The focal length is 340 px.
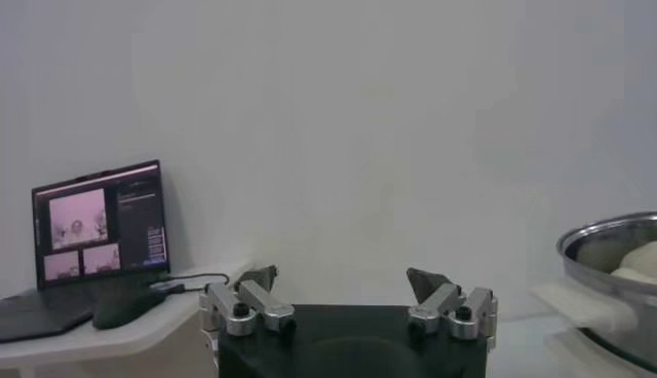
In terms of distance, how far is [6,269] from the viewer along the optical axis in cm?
86.4

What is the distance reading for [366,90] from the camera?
2.231 ft

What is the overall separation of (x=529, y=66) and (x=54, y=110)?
3.485ft

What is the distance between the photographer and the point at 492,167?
64.4 centimetres

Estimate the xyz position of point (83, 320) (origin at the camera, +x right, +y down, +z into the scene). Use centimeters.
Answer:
(-37.8, 20.0, 51.2)

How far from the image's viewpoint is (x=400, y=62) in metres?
0.665

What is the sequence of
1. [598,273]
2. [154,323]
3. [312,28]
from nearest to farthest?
1. [598,273]
2. [154,323]
3. [312,28]

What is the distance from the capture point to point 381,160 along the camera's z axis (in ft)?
2.234

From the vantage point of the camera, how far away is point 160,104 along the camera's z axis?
30.08 inches

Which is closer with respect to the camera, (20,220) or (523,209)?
(523,209)

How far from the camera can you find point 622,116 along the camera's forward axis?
0.599m

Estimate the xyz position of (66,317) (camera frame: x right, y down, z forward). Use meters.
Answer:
(-0.410, 0.197, 0.519)

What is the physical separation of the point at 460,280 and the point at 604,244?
282 mm

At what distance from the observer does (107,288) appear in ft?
2.190

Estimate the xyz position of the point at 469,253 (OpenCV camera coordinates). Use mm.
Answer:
(273, 123, 659)

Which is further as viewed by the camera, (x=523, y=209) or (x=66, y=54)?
(x=66, y=54)

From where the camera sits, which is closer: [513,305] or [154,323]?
[154,323]

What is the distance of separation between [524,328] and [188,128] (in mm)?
789

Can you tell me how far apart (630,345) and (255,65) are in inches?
28.38

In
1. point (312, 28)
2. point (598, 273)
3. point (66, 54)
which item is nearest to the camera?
point (598, 273)

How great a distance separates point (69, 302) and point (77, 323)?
0.149m

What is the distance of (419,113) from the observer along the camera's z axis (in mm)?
663

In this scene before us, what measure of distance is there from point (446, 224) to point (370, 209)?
0.498 feet
